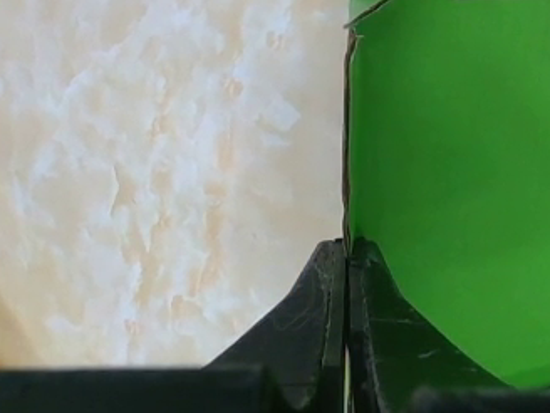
what depth is the point at x=279, y=138 at
In millimeters, please. Roughly is fine. Reply in plain English. -> About 279 mm from the camera.
What distance separates the point at x=171, y=286 from the camera? In millimeters, please. Roughly is fine. Reply in plain English. -> It's about 327 mm away.
Estimate how far from the lens the point at x=351, y=329 is. In millimeters, please. Roughly is fine. Reply in plain English. -> I'd estimate 96 mm.
